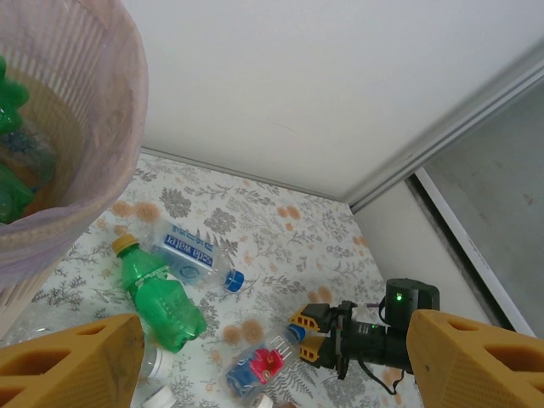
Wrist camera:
Operator: Is the separation between the green bottle at (176,320) and the tool tip below 60 centimeters? Return a boolean.
Robot: True
Operator: What is the depth gap between the gripper fingertips and the bin at (74,50), along the approach direction only?
Robot: Roughly 21.7 centimeters.
Operator: Is the bin at (74,50) sitting left or right of the fingertips?
Robot: Left.
